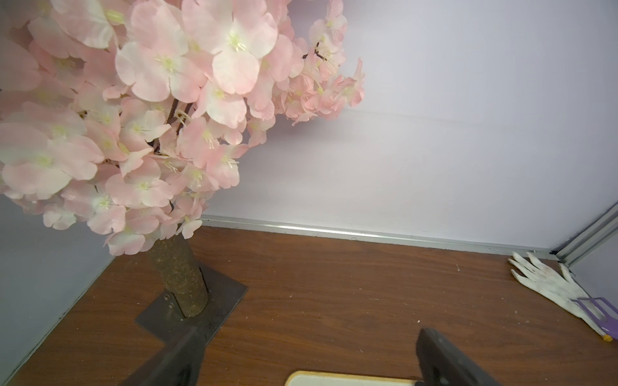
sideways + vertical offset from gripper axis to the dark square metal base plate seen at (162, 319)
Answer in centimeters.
left by 25.6 centimeters, down by 25.1 centimeters
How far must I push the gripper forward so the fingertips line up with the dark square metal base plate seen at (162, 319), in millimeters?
190 millimeters
